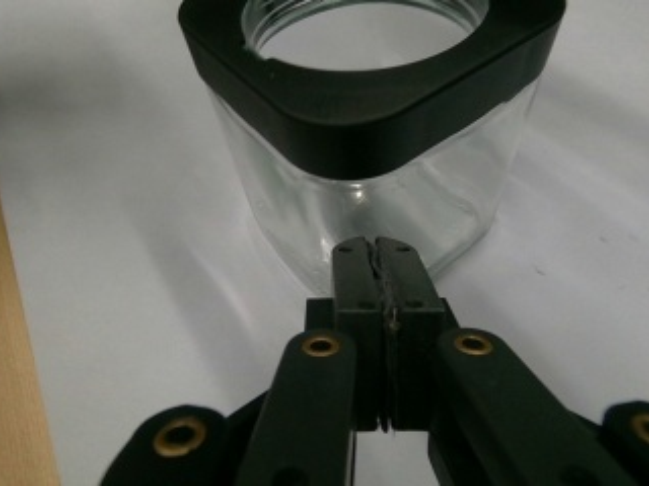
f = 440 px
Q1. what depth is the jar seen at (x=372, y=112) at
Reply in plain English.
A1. Somewhere near 77 mm.

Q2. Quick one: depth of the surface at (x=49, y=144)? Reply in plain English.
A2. 213 mm.

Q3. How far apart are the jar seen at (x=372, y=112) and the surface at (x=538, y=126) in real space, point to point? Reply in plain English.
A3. It's about 140 mm.

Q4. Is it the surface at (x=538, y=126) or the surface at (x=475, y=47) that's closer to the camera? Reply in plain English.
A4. the surface at (x=475, y=47)

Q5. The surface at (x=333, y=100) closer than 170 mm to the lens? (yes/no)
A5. Yes

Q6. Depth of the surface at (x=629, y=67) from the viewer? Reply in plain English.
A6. The surface at (x=629, y=67) sits about 201 mm away.

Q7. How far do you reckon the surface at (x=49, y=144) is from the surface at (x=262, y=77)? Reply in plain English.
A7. Straight line: 176 mm.

